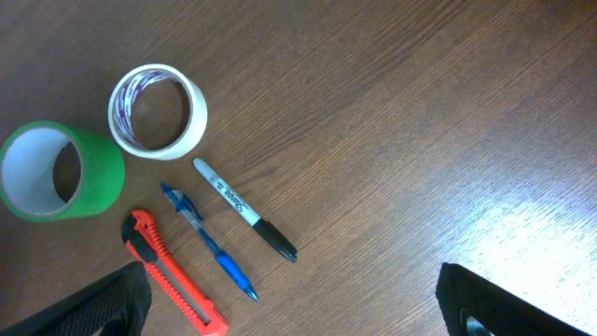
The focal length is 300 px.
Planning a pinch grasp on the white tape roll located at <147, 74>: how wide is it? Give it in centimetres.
approx. 9.3 centimetres

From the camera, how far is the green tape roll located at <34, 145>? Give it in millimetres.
approx. 283 millimetres

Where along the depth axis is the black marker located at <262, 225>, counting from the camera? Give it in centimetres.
approx. 28.4 centimetres

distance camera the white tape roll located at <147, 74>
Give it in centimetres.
approx. 29.4 centimetres

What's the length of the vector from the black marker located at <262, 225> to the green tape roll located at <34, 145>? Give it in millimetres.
approx. 229 millimetres

